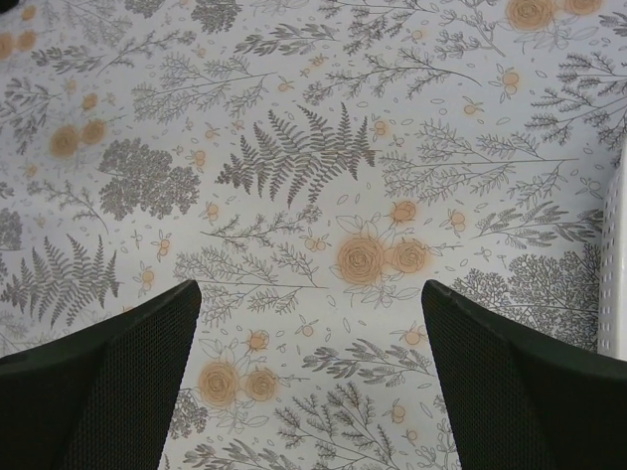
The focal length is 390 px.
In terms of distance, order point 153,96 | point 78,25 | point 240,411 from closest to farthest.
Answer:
point 240,411 → point 153,96 → point 78,25

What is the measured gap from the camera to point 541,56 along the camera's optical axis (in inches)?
13.09

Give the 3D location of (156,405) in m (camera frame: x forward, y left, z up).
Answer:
(0.110, 0.045, -0.049)

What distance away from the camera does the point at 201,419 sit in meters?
0.352

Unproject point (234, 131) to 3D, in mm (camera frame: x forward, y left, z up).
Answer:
(393, 80, 104)

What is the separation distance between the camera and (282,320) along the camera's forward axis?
1.144 feet

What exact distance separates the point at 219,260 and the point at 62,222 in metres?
0.198

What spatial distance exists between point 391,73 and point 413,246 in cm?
16.4

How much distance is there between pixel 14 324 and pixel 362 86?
0.444 metres

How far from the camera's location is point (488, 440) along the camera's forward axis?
9.4 cm

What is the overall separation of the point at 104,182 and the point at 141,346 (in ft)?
1.242

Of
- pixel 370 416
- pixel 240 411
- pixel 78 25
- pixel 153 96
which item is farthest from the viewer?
pixel 78 25

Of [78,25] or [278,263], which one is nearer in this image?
[278,263]

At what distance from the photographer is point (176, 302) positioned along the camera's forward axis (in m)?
0.125

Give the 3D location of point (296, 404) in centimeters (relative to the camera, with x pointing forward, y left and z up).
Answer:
(33.4, 1.5, -14.6)

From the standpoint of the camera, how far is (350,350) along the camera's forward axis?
13.01 inches

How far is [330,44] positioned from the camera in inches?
15.08

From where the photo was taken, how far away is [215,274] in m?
0.372

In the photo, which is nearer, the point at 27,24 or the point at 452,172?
the point at 452,172

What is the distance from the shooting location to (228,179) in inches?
15.17

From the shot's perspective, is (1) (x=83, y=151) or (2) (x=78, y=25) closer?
(1) (x=83, y=151)

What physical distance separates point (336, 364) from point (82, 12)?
1.651 feet

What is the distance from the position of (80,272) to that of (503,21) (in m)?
0.479
